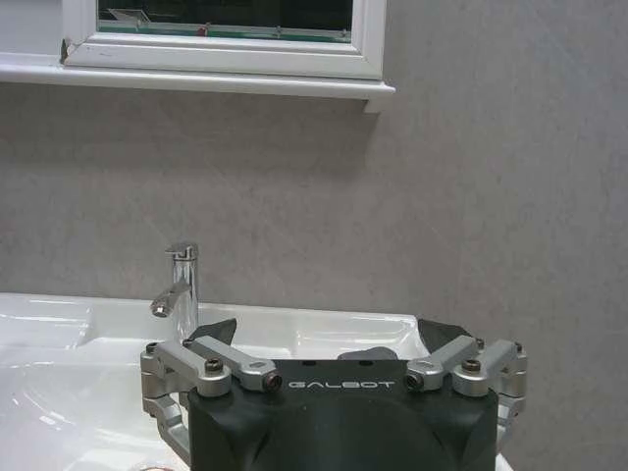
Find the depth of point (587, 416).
72.3 cm

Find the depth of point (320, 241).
69.7 cm

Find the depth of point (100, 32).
56.8 cm

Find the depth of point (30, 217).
70.0 cm

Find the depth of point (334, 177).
68.5 cm

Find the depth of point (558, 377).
71.7 cm

